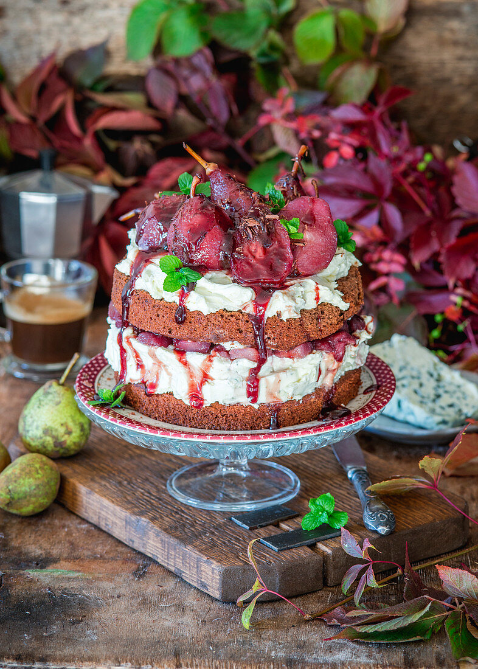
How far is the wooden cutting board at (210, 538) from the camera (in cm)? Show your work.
Edges: (57, 498), (467, 538)
True size ≈ 29.6 cm
Size in the image = √((467 - 57)² + (538 - 498)²) = 412 px
Focal length ≈ 1850 px
Depth = focal length · true size / size in the image = 1850 · 29.6 / 412 = 132.9 cm
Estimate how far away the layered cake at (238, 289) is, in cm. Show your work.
Edges: (189, 148), (189, 427)
True size ≈ 19.7 cm
Size in the image = 427 - 148 = 279 px
Depth = focal length · true size / size in the image = 1850 · 19.7 / 279 = 130.6 cm
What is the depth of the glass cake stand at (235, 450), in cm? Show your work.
Edges: (76, 394), (392, 396)
True size ≈ 22.9 cm
Size in the image = √((392 - 76)² + (396 - 394)²) = 316 px
Depth = focal length · true size / size in the image = 1850 · 22.9 / 316 = 134.1 cm
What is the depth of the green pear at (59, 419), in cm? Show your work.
Edges: (54, 380), (54, 458)
True size ≈ 5.9 cm
Size in the image = 458 - 380 = 78 px
Depth = focal length · true size / size in the image = 1850 · 5.9 / 78 = 139.9 cm
